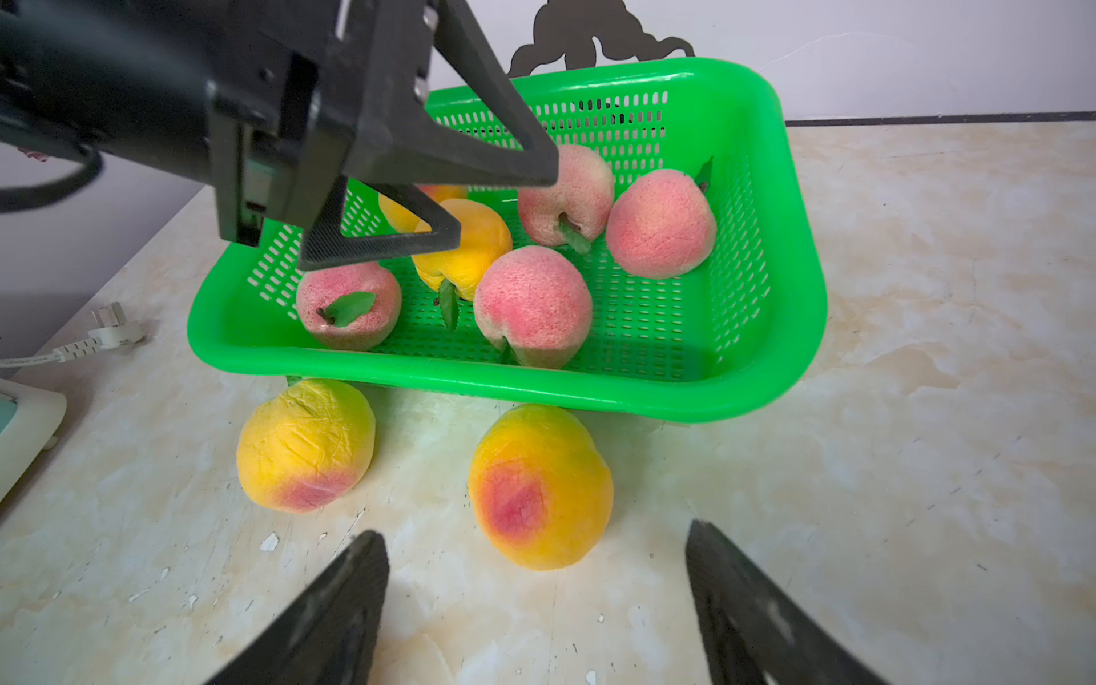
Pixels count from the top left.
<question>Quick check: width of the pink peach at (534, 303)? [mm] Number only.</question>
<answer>74</answer>
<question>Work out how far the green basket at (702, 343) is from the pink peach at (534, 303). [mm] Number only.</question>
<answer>125</answer>
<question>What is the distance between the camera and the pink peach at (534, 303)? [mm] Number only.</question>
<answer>235</answer>
